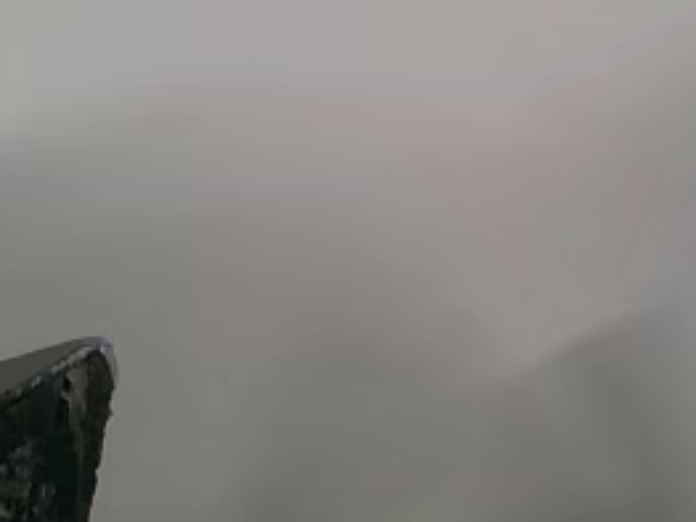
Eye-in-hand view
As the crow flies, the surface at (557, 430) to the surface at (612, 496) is 0.4 inches.
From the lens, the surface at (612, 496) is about 5.0 inches away.
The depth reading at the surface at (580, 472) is 5.0 inches.
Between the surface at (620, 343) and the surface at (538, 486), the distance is 1.0 inches.
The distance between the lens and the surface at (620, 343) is 5.5 inches.
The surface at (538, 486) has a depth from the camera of 5.0 inches.
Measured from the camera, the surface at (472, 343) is 5.5 inches away.
